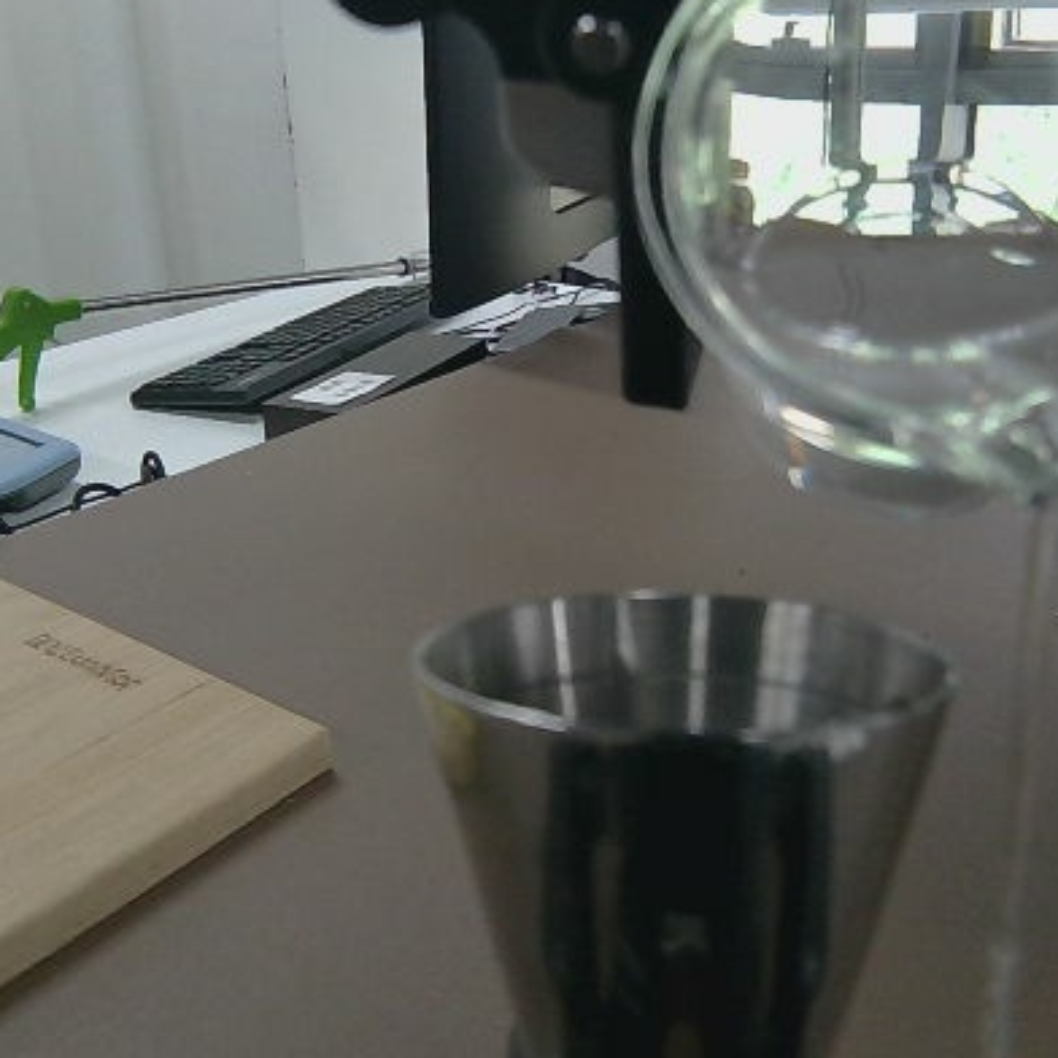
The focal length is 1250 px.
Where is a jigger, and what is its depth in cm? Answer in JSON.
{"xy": [681, 773], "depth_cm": 8.9}
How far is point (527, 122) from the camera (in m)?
0.112
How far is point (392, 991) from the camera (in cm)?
35.6
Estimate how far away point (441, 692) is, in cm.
10.4
